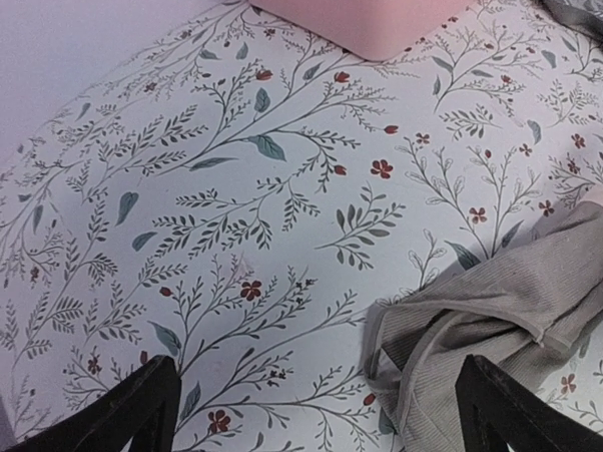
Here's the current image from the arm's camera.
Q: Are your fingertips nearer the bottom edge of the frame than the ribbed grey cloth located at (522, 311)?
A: yes
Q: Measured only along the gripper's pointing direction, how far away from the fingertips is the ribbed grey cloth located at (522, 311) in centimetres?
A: 6.8
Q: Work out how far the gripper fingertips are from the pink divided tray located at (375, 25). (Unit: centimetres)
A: 26.9
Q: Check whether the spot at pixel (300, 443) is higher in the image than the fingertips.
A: no
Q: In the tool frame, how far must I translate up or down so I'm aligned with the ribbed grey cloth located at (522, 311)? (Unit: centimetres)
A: 4.4 down
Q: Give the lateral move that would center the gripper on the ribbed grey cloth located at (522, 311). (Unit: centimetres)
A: 12.2 right
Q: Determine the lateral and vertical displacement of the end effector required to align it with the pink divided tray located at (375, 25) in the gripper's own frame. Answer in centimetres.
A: 4.8 right, 11.4 up
